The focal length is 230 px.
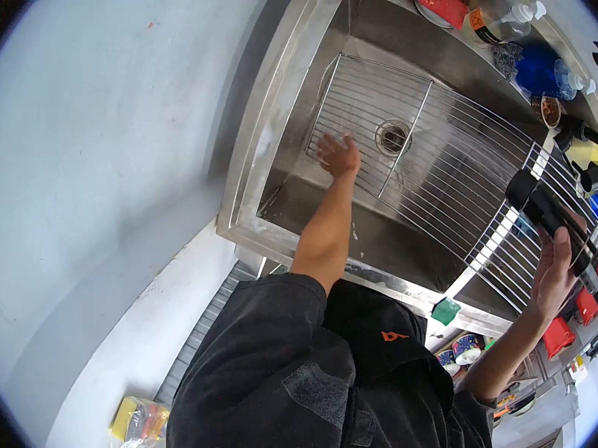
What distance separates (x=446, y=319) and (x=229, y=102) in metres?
0.80

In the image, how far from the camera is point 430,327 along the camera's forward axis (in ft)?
5.67

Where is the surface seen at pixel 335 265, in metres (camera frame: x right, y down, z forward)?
(0.053, 0.061, 0.332)

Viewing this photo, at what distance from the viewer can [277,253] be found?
1.629 feet

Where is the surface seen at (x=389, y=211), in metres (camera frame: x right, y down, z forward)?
(0.291, -0.042, 0.699)

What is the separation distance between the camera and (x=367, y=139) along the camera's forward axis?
612 millimetres

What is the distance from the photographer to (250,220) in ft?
1.59

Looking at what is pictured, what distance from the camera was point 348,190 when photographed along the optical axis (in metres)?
0.46

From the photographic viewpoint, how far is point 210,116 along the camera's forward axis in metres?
0.43

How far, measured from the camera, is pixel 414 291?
49.9 cm

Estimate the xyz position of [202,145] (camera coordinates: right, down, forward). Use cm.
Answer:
(-21.9, -17.7, 46.3)

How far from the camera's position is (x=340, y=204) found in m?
0.42

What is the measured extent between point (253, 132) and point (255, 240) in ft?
0.76

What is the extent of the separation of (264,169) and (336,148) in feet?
0.83

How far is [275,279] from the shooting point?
28.3cm
